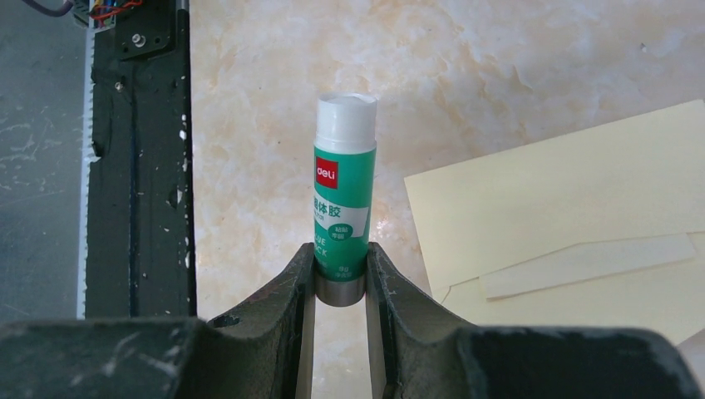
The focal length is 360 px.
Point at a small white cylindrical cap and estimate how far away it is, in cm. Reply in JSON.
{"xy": [346, 108], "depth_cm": 9.8}
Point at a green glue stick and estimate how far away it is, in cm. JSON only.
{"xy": [346, 143], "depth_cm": 10.2}
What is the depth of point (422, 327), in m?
0.069
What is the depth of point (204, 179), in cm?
34.7
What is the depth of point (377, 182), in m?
0.306
